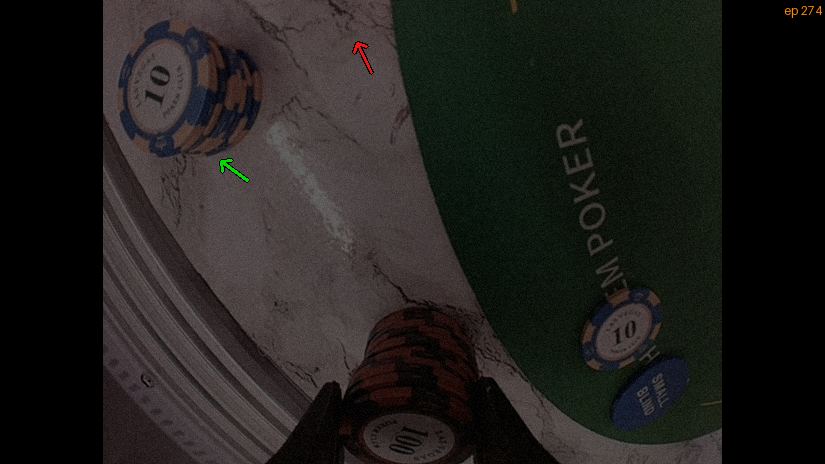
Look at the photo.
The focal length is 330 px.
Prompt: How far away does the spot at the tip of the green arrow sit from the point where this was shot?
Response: Looks like 10.4 centimeters.

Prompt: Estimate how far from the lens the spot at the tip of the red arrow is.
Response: That's 9.1 centimeters.

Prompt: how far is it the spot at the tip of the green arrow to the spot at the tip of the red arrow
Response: Close to 6.1 centimeters.

